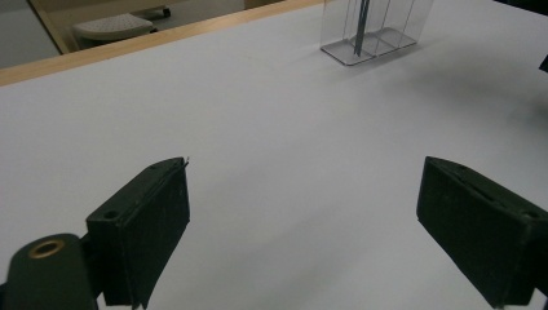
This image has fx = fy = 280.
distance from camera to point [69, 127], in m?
0.266
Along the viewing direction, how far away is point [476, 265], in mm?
73
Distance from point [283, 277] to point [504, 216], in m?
0.131
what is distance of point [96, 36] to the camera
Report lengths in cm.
154.5
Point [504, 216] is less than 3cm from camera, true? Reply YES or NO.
NO
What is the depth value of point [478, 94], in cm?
29.4
